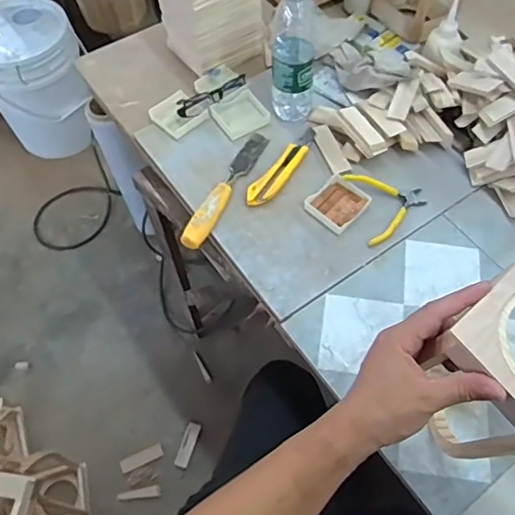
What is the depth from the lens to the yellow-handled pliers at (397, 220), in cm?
79.4
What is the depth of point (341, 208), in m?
0.787
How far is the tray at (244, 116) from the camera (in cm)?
88.5
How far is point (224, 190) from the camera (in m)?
0.789
